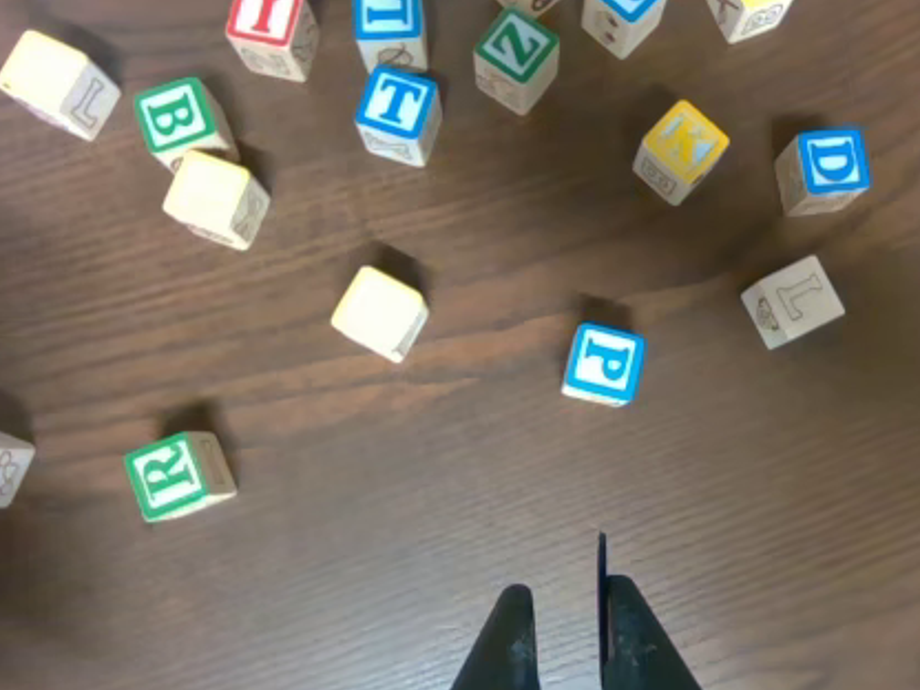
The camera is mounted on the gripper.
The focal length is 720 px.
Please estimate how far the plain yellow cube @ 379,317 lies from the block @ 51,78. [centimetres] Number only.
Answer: 18.2
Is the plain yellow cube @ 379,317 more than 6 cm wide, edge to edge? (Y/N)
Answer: N
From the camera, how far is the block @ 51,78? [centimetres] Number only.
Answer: 31.6
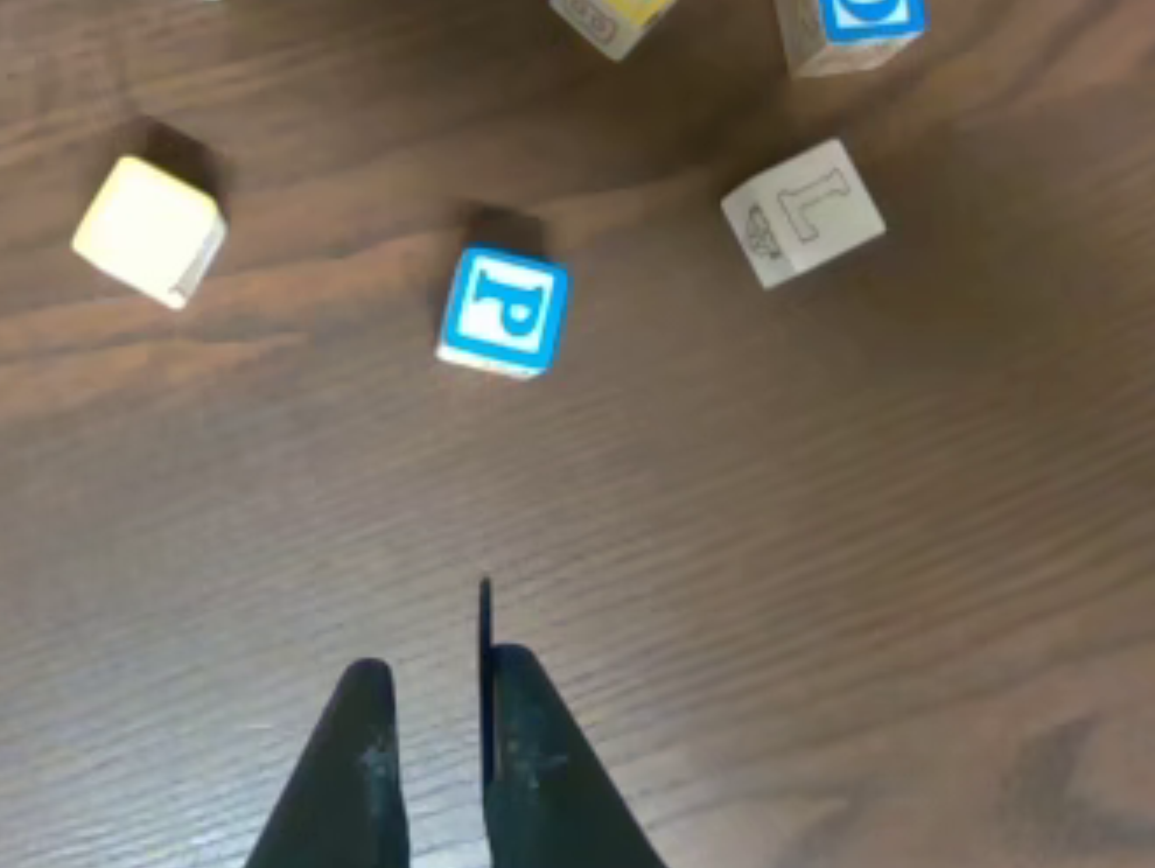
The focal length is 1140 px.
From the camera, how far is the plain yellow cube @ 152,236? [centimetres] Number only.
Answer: 31.3
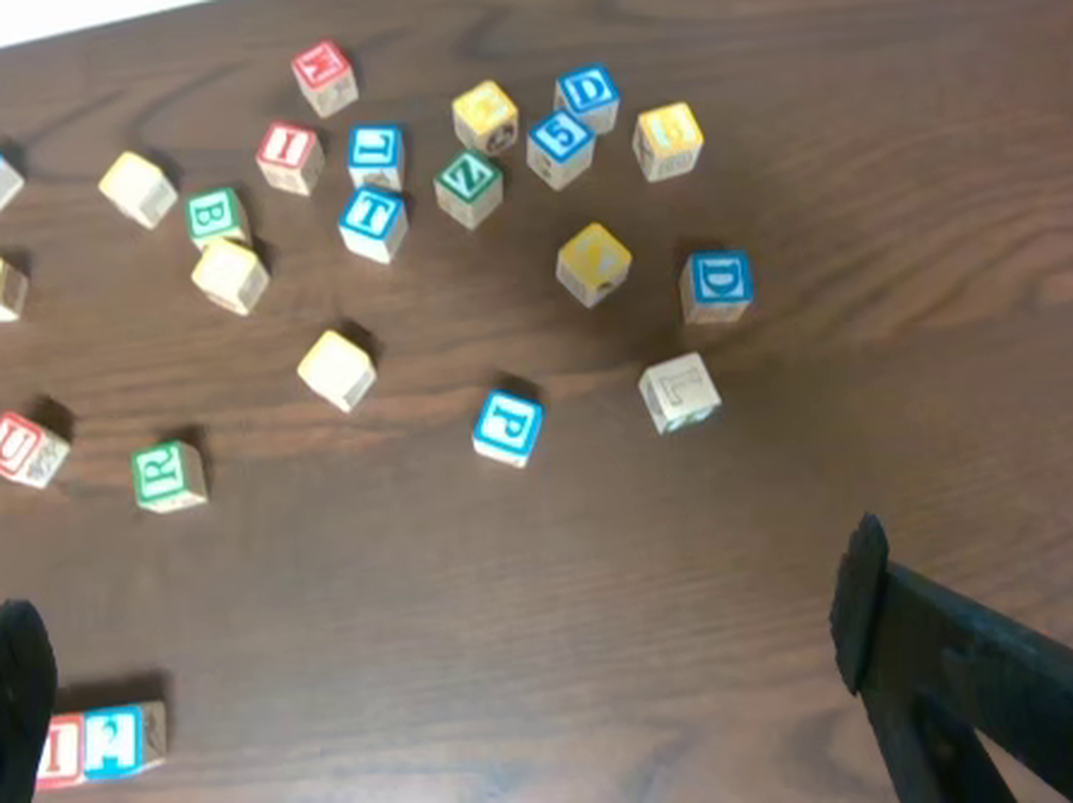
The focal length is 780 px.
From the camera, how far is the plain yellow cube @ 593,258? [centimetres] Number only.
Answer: 44.5
